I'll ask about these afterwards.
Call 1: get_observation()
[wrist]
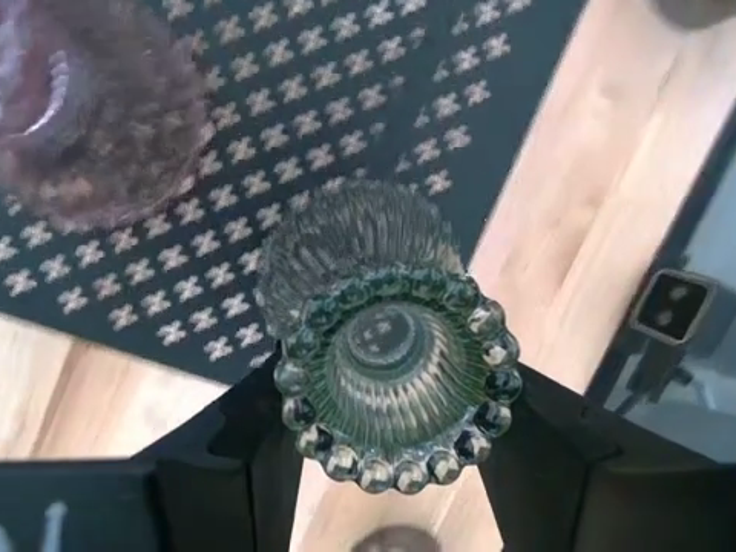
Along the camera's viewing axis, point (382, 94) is 6 inches out.
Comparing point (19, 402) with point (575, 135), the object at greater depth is point (575, 135).
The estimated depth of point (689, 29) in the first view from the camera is 13 inches.
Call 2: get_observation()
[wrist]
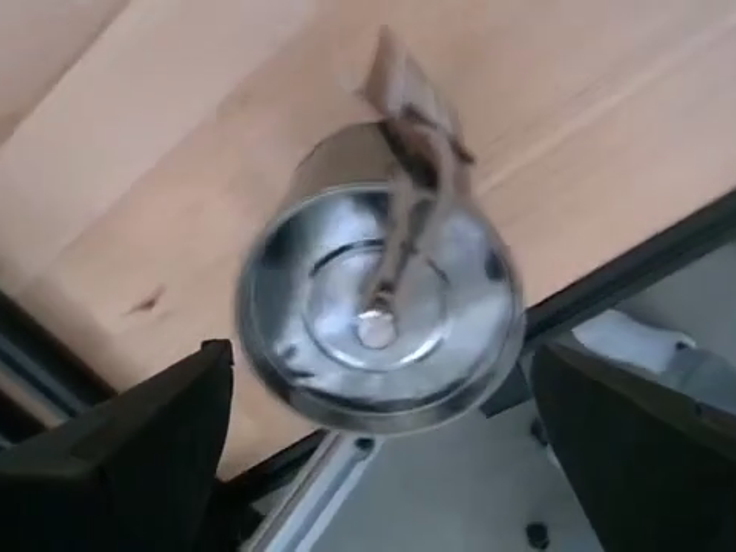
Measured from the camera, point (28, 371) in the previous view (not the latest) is 11 inches away.
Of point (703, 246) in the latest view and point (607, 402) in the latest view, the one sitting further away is point (703, 246) in the latest view.
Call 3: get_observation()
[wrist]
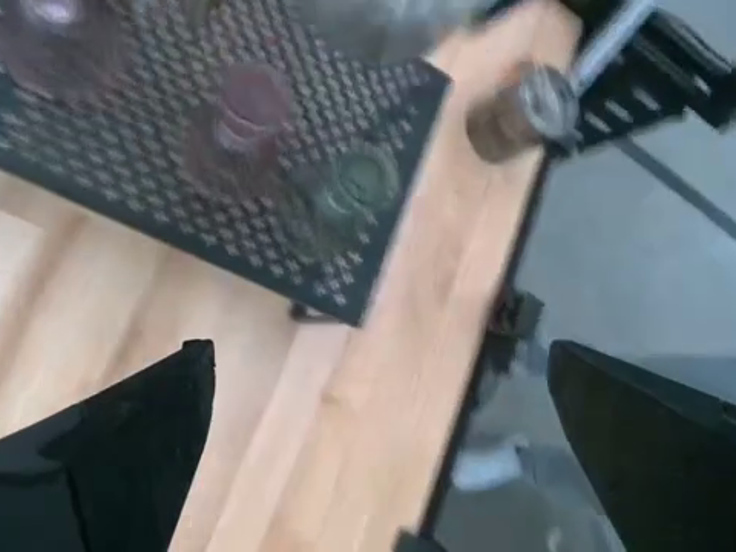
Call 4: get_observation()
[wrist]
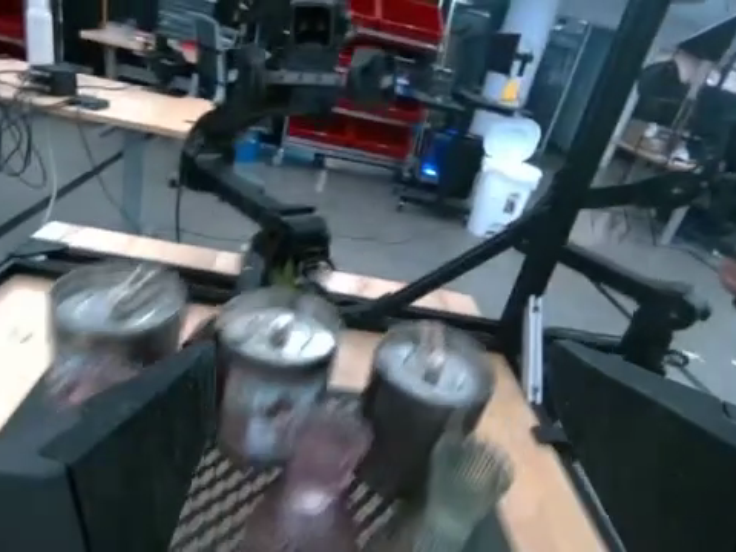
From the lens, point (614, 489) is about 3 inches away.
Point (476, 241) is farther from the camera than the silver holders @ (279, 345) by 152 inches.
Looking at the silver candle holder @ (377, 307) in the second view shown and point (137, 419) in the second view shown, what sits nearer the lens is point (137, 419) in the second view shown.
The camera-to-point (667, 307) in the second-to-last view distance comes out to 75 inches.
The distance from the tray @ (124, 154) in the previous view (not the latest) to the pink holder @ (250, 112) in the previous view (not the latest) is 4 inches.
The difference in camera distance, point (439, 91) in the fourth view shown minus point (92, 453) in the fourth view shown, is 174 inches.
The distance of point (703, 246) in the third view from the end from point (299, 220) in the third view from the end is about 7 inches.
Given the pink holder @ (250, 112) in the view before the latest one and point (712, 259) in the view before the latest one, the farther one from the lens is point (712, 259) in the view before the latest one.
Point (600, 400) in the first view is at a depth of 15 inches.
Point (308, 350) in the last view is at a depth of 12 inches.
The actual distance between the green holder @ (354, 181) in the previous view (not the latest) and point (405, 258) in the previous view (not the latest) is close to 11 inches.
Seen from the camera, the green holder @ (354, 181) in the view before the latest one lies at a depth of 10 inches.
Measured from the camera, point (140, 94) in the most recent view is 89 inches away.
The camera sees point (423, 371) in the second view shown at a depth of 6 inches.
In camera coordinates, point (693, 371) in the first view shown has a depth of 14 inches.
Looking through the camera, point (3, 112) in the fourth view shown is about 74 inches away.
